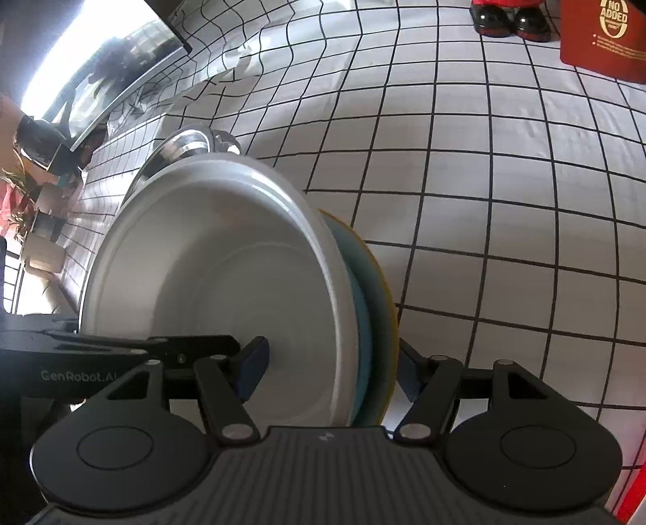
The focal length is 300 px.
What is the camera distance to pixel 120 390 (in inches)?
2.49

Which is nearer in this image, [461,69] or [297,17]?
[461,69]

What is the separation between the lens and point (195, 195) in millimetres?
124

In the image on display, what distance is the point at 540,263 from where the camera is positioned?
0.144 meters

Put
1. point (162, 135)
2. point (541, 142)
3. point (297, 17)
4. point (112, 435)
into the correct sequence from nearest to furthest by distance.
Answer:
1. point (112, 435)
2. point (541, 142)
3. point (297, 17)
4. point (162, 135)

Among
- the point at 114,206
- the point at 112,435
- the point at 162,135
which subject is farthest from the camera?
the point at 114,206

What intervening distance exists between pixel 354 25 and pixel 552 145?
0.269 metres

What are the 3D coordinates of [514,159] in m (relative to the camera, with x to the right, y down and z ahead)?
(0.131, -0.078, 0.166)

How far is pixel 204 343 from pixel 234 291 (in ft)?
0.107

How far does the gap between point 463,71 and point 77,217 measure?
2.858 feet

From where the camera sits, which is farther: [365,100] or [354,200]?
[365,100]

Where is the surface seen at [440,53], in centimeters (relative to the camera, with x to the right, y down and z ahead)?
(11.3, -21.3, 21.9)

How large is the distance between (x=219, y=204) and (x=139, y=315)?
0.078 meters

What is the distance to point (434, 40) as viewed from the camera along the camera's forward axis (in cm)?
22.7

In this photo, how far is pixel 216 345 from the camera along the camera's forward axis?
138mm

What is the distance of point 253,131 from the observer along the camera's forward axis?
301 millimetres

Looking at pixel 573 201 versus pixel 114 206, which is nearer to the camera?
pixel 573 201

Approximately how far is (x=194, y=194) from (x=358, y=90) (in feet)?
0.687

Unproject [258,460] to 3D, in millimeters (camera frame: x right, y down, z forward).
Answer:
(-13, 35, 47)

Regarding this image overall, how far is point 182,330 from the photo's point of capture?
155 mm

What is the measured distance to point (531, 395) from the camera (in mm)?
64

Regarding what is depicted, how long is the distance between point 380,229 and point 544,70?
22.0 centimetres

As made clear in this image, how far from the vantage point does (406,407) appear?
0.505 ft
